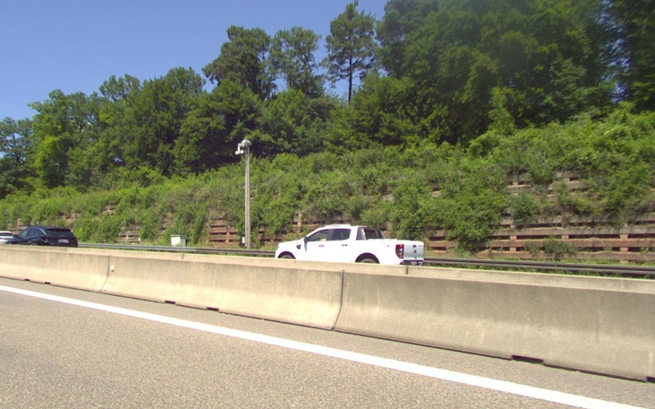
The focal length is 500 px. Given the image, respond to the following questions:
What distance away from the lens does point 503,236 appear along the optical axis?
1126 inches

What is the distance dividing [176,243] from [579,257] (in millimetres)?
29434

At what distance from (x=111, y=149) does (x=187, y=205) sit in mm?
35639

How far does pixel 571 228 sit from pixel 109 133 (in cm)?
6820

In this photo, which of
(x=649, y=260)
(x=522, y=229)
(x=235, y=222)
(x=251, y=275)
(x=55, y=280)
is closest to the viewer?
(x=251, y=275)

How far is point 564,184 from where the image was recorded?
27521mm

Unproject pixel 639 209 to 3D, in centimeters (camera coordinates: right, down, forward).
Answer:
(1439, 23, 2554)

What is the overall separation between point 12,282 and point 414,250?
1119 cm

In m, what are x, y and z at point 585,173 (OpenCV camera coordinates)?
(12.82, -1.46, 27.25)

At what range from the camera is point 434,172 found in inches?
1242

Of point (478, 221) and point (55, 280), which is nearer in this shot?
point (55, 280)

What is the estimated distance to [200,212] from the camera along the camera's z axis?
139ft

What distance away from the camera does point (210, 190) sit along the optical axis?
140 ft

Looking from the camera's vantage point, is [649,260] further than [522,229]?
No

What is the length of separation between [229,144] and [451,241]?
55485mm

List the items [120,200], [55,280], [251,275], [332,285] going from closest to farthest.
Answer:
[332,285]
[251,275]
[55,280]
[120,200]

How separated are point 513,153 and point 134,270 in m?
25.1

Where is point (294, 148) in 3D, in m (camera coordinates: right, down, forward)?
(-4.27, -6.81, 62.51)

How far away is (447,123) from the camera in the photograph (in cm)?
4958

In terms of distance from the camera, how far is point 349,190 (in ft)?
113

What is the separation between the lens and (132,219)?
1869 inches

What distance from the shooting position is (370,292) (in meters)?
6.80

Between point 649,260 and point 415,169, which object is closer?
point 649,260
